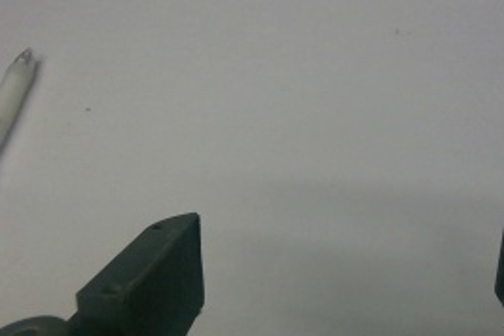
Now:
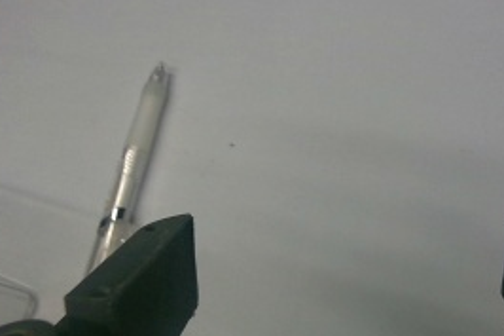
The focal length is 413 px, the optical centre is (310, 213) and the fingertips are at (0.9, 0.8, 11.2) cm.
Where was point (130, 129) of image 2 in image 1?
out of view
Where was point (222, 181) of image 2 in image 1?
[76, 140]
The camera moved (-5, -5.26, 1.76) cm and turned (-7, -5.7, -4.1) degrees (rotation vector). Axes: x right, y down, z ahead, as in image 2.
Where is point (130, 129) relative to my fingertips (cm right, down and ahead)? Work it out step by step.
Match in image 1: out of view, so can't triangulate
Depth by eye: about 19.6 cm
Right of the camera = (x - centre x) * depth / focal length = (130 - 310) * 19.6 / 413 = -8.5 cm
Down from the camera = (y - centre y) * depth / focal length = (129 - 213) * 19.6 / 413 = -4.0 cm
Offset = (right, down, depth) - fingertips = (-8.5, -4.0, 19.6) - (0.9, 0.8, 11.2) = (-9.4, -4.8, 8.4) cm
Between the fingers? no
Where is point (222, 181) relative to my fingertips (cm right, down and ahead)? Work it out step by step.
Match in image 1: (76, 140)
Lens distortion: small
Without the rotation = (76, 140) rotated by (7, 5.7, 4.1) degrees = (129, 77)
Shift in y = 77 - 181 = -104 px
Pixels from centre = 77 - 213 = -136 px
Depth = (focal length * move down - pixels from centre * move ahead) / shift = (413 * (-5.26) - (-136) * 1.76) / (-104) = (-2172.38 - (-239.36)) / (-104) = -1933.02 / (-104) = 18.6 cm
Right of the camera = (x - centre x) * depth / focal length = (222 - 310) * 18.6 / 413 = -4.0 cm
Down from the camera = (y - centre y) * depth / focal length = (181 - 213) * 18.6 / 413 = -1.4 cm
Offset = (right, down, depth) - fingertips = (-4.0, -1.4, 18.6) - (0.9, 0.8, 11.2) = (-4.9, -2.2, 7.4) cm
Between the fingers? no
